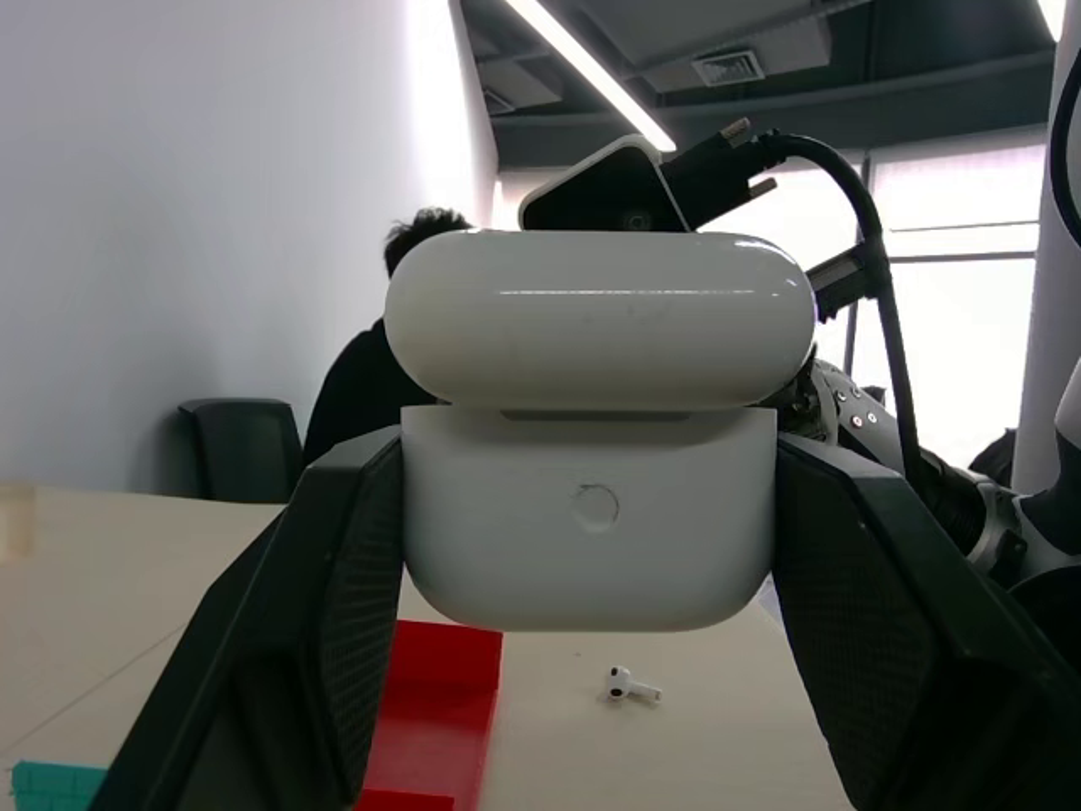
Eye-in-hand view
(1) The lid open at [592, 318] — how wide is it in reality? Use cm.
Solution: 2.1 cm.
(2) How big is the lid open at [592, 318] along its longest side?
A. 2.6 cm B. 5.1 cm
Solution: B. 5.1 cm
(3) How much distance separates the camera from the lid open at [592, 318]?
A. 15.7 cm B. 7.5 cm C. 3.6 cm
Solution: B. 7.5 cm
